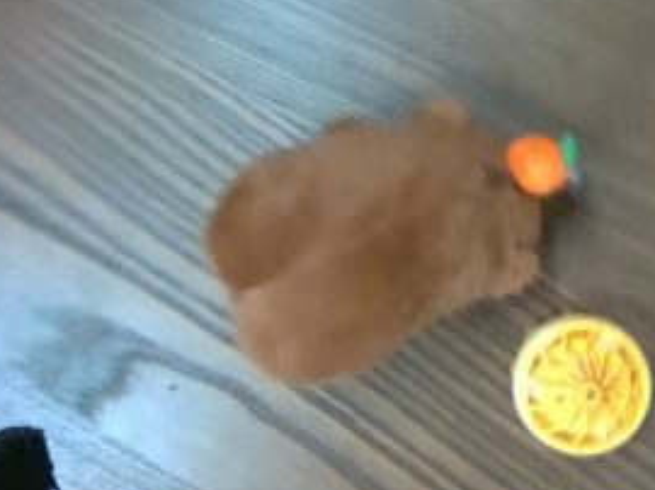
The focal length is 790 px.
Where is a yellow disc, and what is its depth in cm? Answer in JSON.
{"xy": [581, 367], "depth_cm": 29.2}
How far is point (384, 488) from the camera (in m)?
0.318
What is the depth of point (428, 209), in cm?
24.6
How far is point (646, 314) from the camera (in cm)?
31.5
